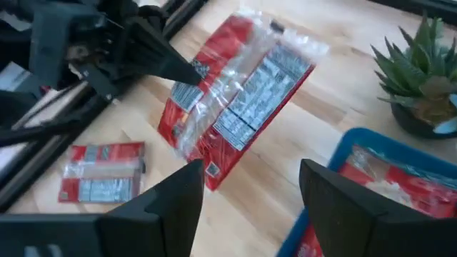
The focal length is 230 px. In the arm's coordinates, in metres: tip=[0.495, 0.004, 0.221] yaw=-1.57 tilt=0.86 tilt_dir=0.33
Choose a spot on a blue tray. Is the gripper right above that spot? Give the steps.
Blue tray: at (360, 136)
Where the gripper would land: (299, 215)
Offset right in the image ≈ 0.087 m
Offset up in the image ≈ 0.082 m
Image right, in the arm's axes = (cos(yaw), sin(yaw)) = (cos(-1.57), sin(-1.57)) = (0.001, -1.000)
Image up, in the arm's axes = (-sin(yaw), cos(yaw)) = (1.000, 0.001)
Move = offset right × image right + offset up × image up = 0.087 × (0.001, -1.000) + 0.082 × (1.000, 0.001) = (0.082, -0.087) m
Target = tip + move = (0.495, 0.004) + (0.082, -0.087) = (0.577, -0.083) m
Distance to move = √(0.082² + (-0.087)²) = 0.120 m
Lined up (within 0.02 m)? 0.120 ≥ 0.02, so no
